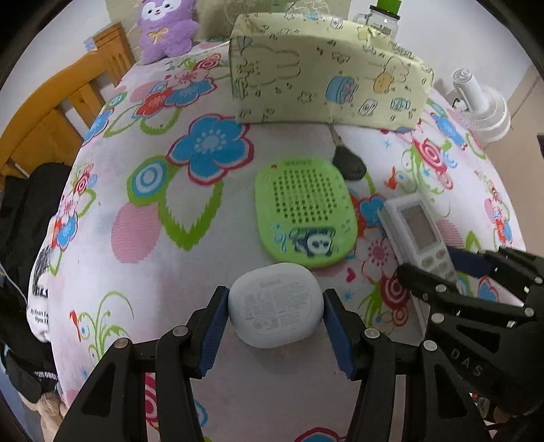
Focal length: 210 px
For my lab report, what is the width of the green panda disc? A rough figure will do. around 0.07m
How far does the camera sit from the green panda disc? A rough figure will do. around 0.15m
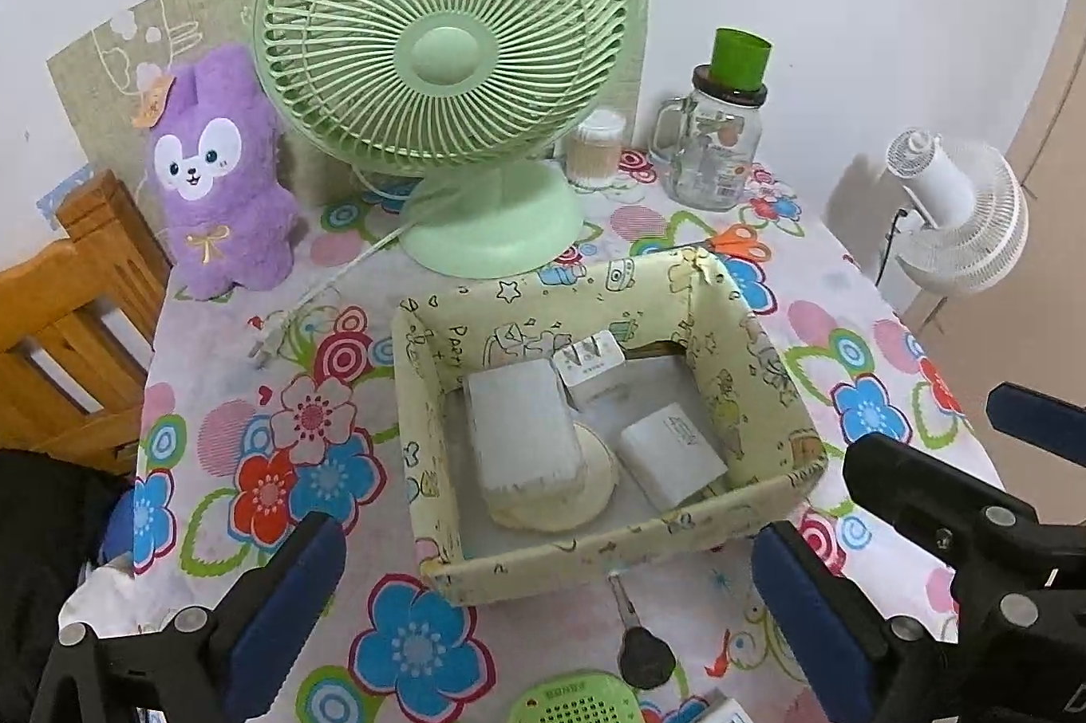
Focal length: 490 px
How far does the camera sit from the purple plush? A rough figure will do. around 0.31m
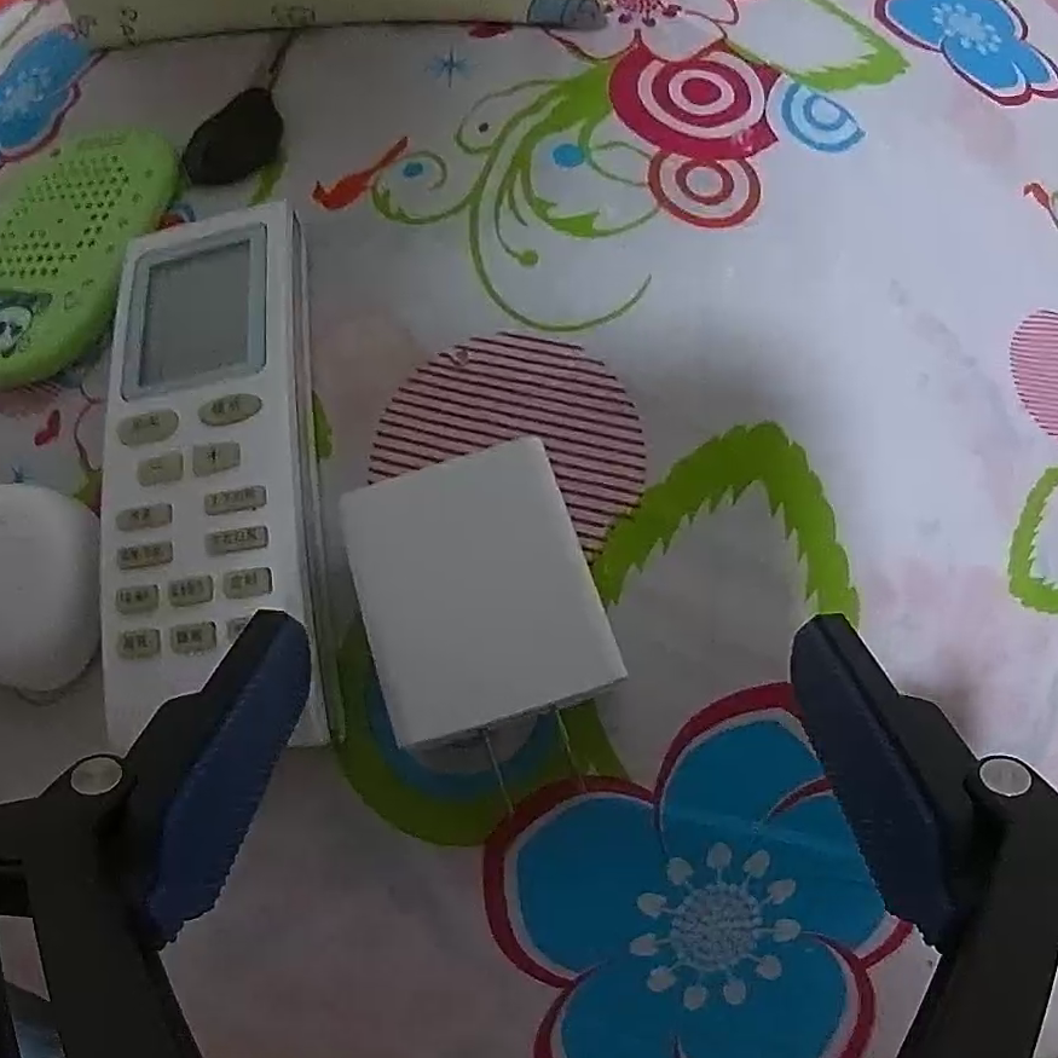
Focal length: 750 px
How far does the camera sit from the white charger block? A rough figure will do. around 0.12m
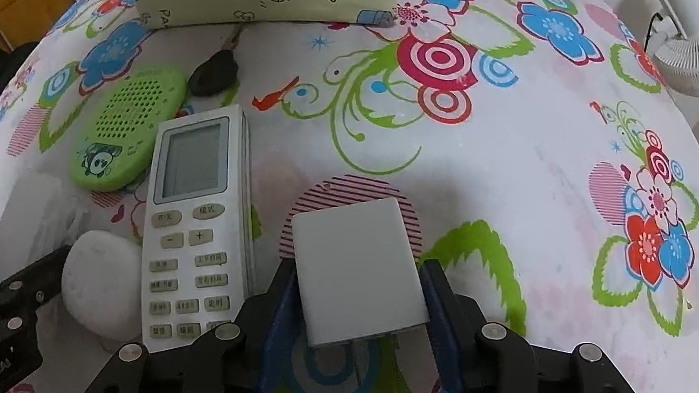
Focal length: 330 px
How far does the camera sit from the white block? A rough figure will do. around 0.10m
